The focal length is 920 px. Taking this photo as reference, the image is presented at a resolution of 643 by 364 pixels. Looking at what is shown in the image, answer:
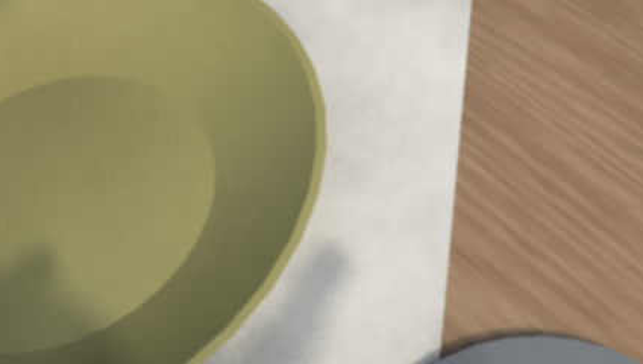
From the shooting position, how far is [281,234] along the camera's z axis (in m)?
0.256

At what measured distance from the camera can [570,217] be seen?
26.9 cm

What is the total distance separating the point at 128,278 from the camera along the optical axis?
0.278 meters

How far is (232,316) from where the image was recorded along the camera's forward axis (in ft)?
0.798

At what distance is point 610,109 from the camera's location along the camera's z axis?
288mm

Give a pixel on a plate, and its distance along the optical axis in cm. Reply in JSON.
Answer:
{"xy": [43, 207], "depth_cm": 29.8}

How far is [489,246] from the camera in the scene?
0.881 feet

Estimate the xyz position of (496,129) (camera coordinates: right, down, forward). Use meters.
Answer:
(0.056, -0.017, 0.291)

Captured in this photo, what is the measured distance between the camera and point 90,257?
0.934 ft

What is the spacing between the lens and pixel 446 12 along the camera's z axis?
1.054 feet
